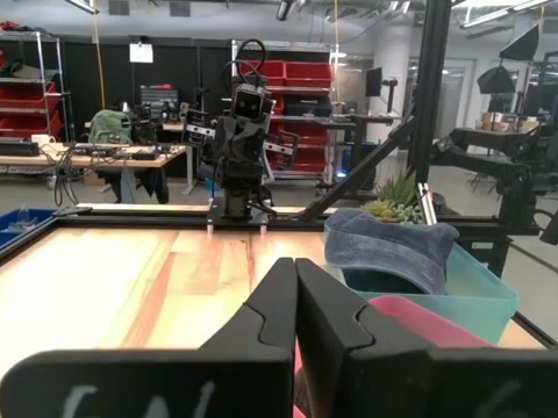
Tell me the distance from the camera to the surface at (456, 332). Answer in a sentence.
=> The distance between the lens and the surface at (456, 332) is 0.343 meters.
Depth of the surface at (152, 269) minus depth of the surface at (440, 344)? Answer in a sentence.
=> In this image, the surface at (152, 269) is behind the surface at (440, 344) by roughly 0.230 meters.
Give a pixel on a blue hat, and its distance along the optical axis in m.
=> (386, 246), 0.478 meters
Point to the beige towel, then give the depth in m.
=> I can't see the beige towel here.
